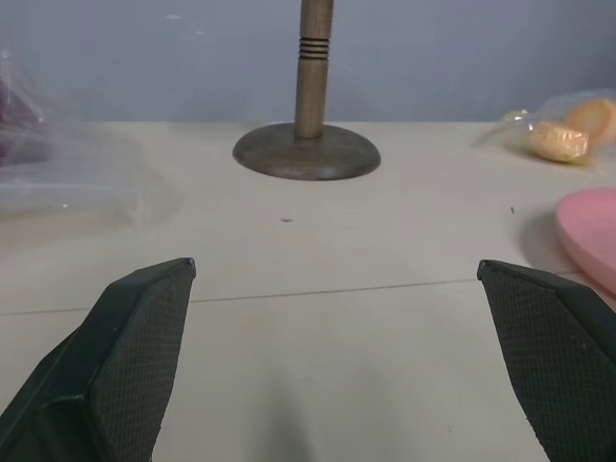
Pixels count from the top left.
Going straight from the surface at 398,288 to the surface at 571,104 covers 0.466m.
The surface at 296,218 appears at a camera distance of 0.336m.
From the lens, the surface at 571,104 is about 0.557m away.
Straight-line distance, the surface at 483,281 to the surface at 613,327: 0.037m.
The distance from the camera to the surface at 483,281 comes out to 0.104m.
